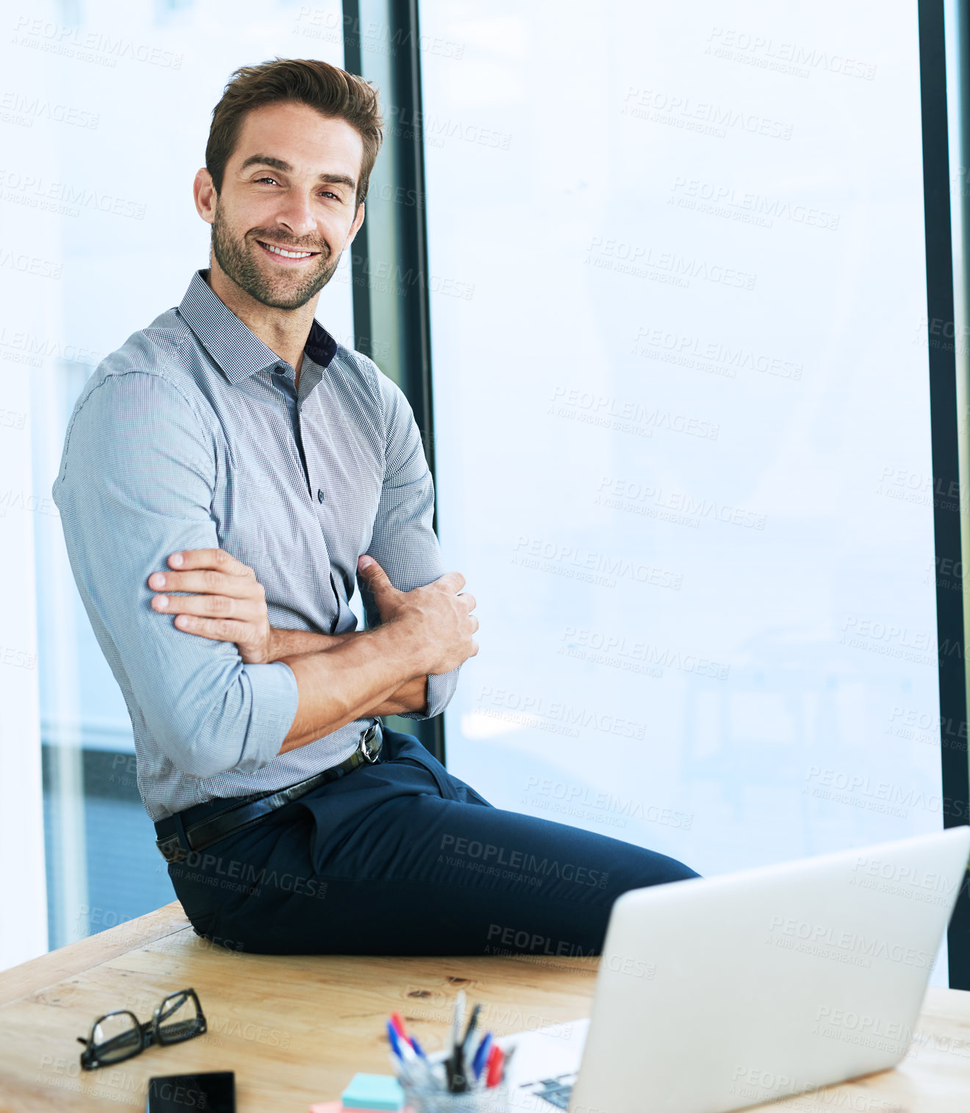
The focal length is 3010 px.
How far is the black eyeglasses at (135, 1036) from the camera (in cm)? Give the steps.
Edges: (80, 1056), (203, 1015)
True size across the view ≈ 12.1 cm
Size in the image = √((203 - 80)² + (1056 - 1015)²) = 130 px
Distance from the camera = focal length · true size / size in the image = 3010 · 12.1 / 130 = 280.2 cm
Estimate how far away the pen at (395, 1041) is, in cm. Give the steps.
Edges: (388, 1020), (401, 1059)
True size across the view ≈ 3.4 cm
Size in the image = √((401 - 388)² + (1059 - 1020)²) = 41 px
Distance from the camera = focal length · true size / size in the image = 3010 · 3.4 / 41 = 249.6 cm
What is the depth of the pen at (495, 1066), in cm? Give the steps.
Edges: (497, 1045), (492, 1088)
True size across the view ≈ 3.5 cm
Size in the image = √((497 - 492)² + (1088 - 1045)²) = 43 px
Distance from the camera = focal length · true size / size in the image = 3010 · 3.5 / 43 = 245.0 cm
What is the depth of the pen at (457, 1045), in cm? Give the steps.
Edges: (458, 992), (459, 1093)
True size across the view ≈ 8.3 cm
Size in the image = √((459 - 458)² + (1093 - 992)²) = 101 px
Distance from the camera = focal length · true size / size in the image = 3010 · 8.3 / 101 = 247.4 cm
